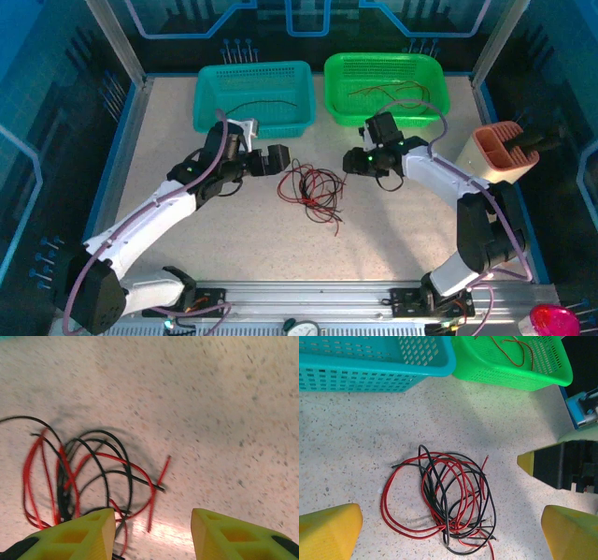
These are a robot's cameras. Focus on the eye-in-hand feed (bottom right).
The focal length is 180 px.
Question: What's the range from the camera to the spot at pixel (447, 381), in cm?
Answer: 37.7cm.

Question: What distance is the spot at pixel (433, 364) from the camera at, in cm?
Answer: 26.7cm.

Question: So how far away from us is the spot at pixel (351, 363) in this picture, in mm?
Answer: 176mm.

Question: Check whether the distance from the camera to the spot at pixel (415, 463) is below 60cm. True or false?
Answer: True.

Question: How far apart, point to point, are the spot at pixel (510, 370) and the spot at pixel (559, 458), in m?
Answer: 0.188m.

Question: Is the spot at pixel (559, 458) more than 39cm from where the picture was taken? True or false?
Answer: False.

